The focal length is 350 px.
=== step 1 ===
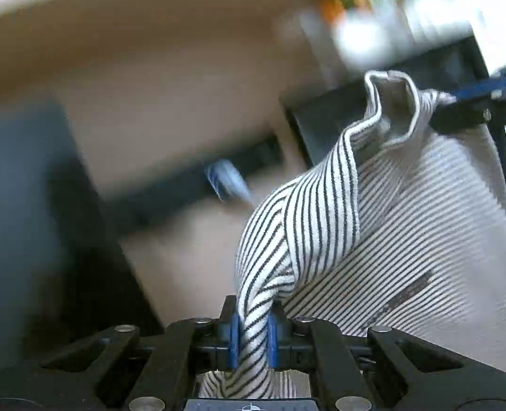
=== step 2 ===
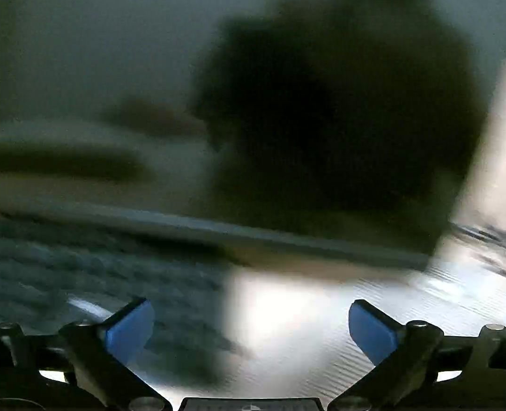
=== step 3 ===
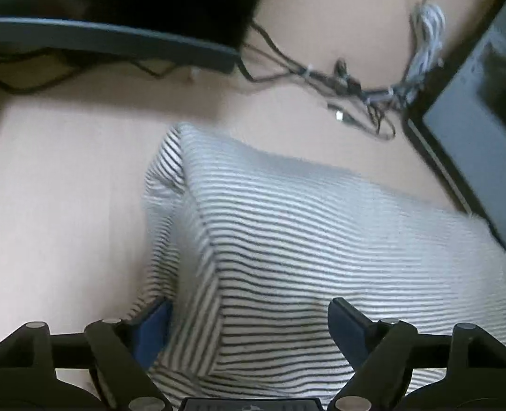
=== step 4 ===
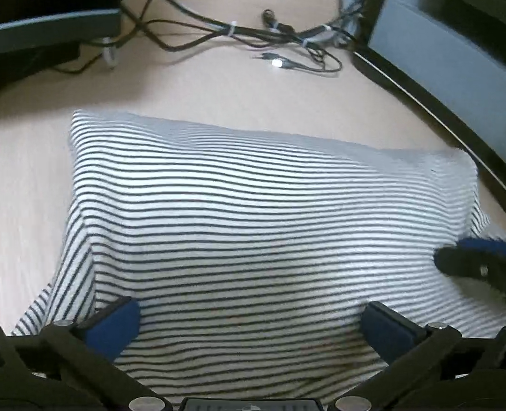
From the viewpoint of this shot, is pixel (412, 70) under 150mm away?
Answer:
Nope
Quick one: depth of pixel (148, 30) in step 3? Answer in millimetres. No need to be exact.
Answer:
194mm
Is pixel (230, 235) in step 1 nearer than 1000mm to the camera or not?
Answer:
Yep
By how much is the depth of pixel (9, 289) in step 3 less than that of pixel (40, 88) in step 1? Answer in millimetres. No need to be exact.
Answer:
275mm
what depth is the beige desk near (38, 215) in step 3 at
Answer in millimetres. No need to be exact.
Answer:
196mm
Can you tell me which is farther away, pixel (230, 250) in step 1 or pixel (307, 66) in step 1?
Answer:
Pixel (307, 66) in step 1
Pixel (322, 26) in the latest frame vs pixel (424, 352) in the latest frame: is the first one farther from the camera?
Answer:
Yep
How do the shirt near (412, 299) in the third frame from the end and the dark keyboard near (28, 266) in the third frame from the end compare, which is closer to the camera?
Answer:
The dark keyboard
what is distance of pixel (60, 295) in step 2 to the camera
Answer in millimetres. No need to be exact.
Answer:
232mm
